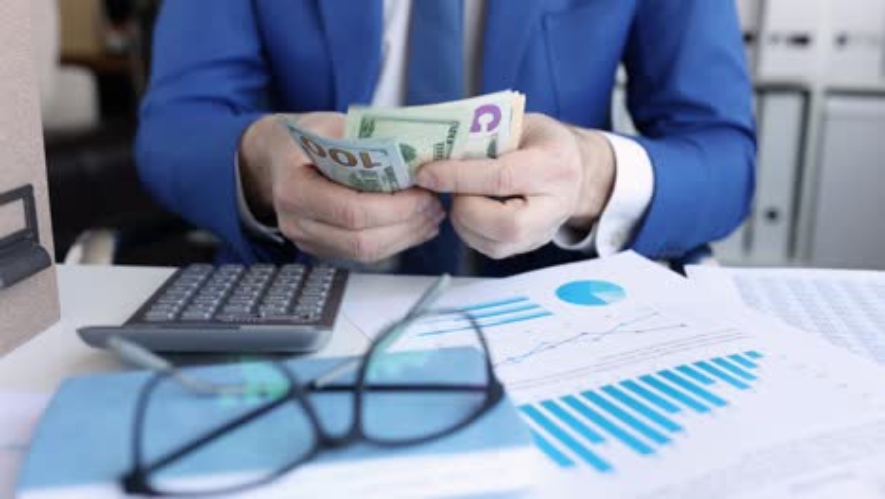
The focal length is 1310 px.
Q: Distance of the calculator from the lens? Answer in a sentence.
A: That's 63.1 centimetres.
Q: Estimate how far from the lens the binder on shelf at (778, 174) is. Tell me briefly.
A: 186.1 centimetres, roughly.
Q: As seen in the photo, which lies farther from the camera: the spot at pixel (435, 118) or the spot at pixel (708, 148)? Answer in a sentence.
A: The spot at pixel (708, 148) is farther.
